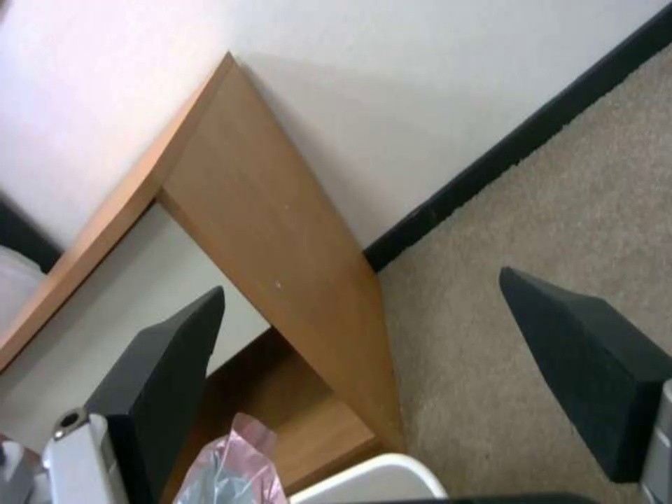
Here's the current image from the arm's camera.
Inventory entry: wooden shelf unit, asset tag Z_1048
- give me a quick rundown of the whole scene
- Tilted view of a wooden furniture unit against a pale wall with a dark baseboard, next to beige-grey carpet. Two dark gripper fingers come in from the left and right. At the bottom there's some shiny pinkish plastic and a white rounded rim.
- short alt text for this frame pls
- Gripper near wooden furniture and carpet
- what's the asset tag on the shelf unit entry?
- Z_1048
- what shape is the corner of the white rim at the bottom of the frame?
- It's rounded, curving smoothly rather than coming to a sharp point.
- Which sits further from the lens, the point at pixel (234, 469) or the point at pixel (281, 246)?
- the point at pixel (281, 246)
